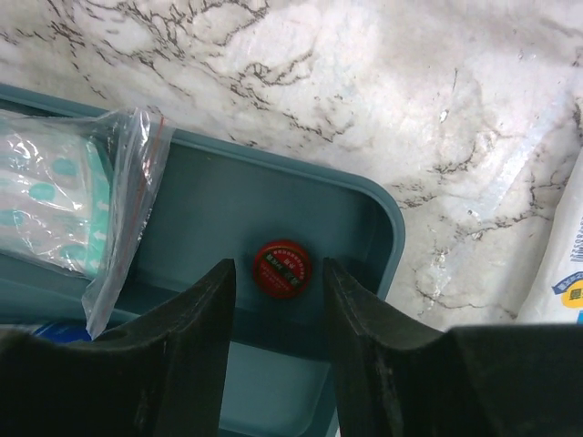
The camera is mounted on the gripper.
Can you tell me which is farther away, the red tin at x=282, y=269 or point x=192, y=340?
The red tin at x=282, y=269
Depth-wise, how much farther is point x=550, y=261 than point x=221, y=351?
Approx. 1.1 inches
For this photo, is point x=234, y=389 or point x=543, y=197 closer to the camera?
Point x=543, y=197
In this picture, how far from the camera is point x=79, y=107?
Approx. 4.9 inches
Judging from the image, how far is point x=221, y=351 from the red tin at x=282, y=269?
Approx. 2.0 inches
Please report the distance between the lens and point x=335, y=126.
Approx. 5.8 inches
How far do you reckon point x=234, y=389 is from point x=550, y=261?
Approx. 6.2 inches
